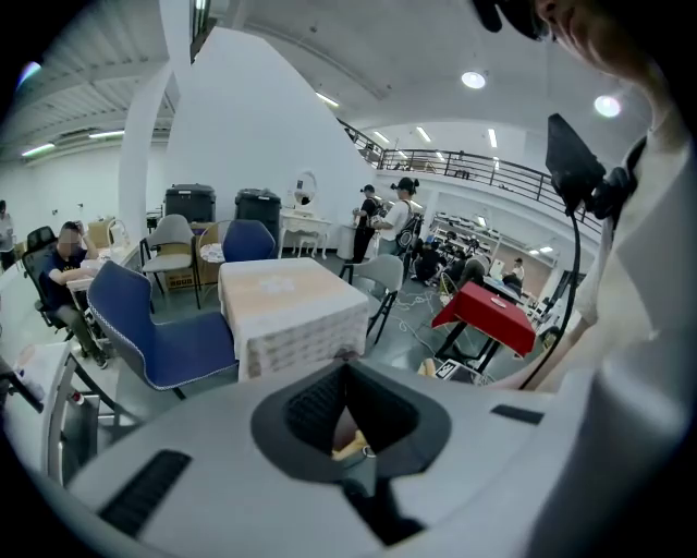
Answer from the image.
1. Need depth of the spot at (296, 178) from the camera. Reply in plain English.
From the lens, the spot at (296, 178) is about 2.57 meters away.
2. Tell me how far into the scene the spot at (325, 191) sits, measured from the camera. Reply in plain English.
The image puts the spot at (325, 191) at a depth of 3.04 meters.
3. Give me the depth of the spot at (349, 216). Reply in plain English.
The camera sees the spot at (349, 216) at a depth of 3.72 meters.
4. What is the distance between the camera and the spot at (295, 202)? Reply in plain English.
The image puts the spot at (295, 202) at a depth of 2.76 meters.
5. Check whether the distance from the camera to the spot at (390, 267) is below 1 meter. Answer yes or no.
No
